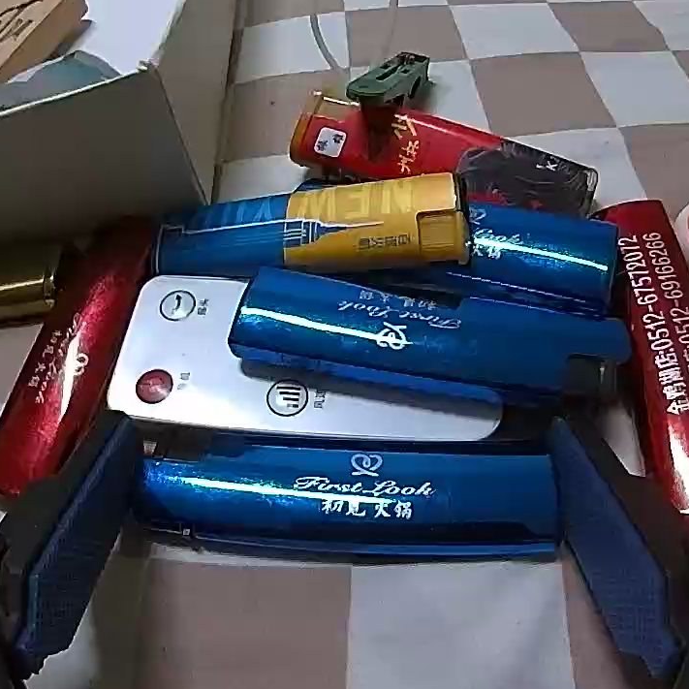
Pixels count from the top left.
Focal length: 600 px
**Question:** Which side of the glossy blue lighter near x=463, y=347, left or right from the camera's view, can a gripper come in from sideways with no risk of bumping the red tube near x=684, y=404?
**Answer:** Left.

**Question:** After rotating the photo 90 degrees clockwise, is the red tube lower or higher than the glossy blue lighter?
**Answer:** Lower.

